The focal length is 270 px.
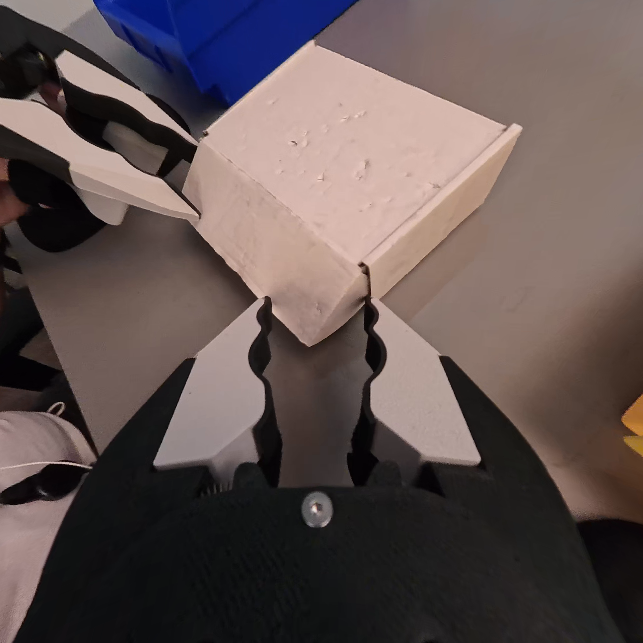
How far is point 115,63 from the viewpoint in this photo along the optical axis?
0.35 metres

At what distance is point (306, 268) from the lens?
0.14 m

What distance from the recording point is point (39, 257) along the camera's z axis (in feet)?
0.83

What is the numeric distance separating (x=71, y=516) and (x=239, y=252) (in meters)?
0.14

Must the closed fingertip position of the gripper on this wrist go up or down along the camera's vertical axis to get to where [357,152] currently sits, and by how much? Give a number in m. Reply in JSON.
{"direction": "up", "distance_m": 0.079}

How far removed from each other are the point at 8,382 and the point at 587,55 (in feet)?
2.62

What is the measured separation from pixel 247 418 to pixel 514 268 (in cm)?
17.5

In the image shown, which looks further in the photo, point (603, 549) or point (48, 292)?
point (48, 292)

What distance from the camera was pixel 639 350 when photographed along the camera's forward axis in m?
0.14

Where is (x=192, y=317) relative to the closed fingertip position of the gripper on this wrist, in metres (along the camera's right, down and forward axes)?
(-0.094, 0.010, 0.046)

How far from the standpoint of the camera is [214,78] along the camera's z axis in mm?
243

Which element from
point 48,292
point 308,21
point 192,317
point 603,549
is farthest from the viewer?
point 308,21

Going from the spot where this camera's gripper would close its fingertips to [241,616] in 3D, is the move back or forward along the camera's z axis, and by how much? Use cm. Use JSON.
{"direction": "back", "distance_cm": 11.4}

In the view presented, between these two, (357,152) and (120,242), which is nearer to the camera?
(357,152)

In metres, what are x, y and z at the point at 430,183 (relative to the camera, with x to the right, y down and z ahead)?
(0.054, -0.068, 0.132)

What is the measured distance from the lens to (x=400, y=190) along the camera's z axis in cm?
13.4

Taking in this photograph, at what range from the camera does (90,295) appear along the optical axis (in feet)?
0.74

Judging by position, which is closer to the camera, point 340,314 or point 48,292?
point 340,314

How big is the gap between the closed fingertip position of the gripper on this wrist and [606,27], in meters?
0.31

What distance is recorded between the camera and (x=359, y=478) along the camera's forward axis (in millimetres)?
144

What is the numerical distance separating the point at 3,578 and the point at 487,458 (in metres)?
0.32

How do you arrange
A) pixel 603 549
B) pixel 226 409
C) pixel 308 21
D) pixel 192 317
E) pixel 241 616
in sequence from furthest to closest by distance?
pixel 308 21
pixel 192 317
pixel 603 549
pixel 226 409
pixel 241 616

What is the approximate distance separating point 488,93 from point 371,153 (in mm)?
151

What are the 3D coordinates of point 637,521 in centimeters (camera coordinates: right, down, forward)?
(13.8, 8.7, 11.8)

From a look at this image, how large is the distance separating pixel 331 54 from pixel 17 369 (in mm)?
611

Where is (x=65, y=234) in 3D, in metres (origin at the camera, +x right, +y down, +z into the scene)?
(-0.228, -0.077, 0.240)

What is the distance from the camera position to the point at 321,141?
0.15 m
